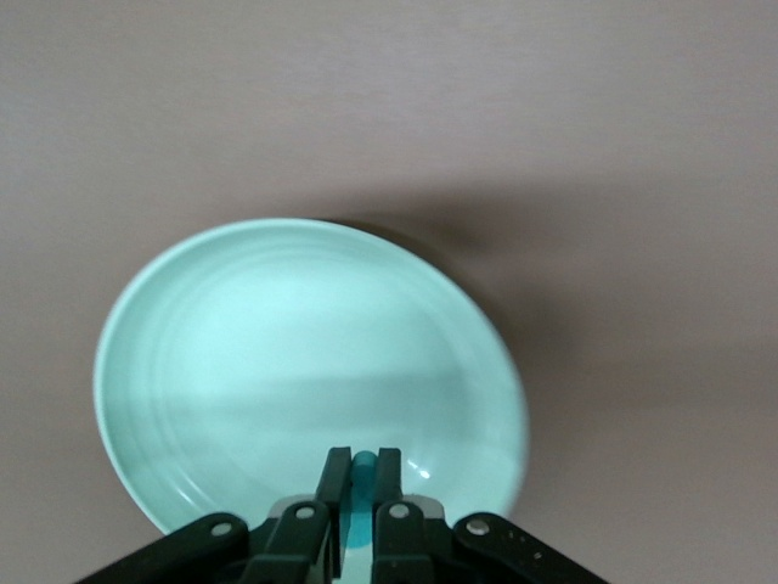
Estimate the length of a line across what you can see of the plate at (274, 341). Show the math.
True span: about 18.4 cm
Edge pixels: (95, 380), (513, 365)
Span in the image = sqrt((513 - 95)^2 + (380 - 365)^2) = 418 px
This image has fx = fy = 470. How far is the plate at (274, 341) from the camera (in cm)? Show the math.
Depth = focal length * true span / span in the image = 470 * 18.4 / 418 = 20.7 cm
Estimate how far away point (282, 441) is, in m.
0.238
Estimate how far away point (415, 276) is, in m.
0.192
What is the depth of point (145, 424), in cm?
22.9
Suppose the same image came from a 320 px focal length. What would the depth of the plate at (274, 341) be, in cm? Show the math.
Depth = focal length * true span / span in the image = 320 * 18.4 / 418 = 14.1 cm
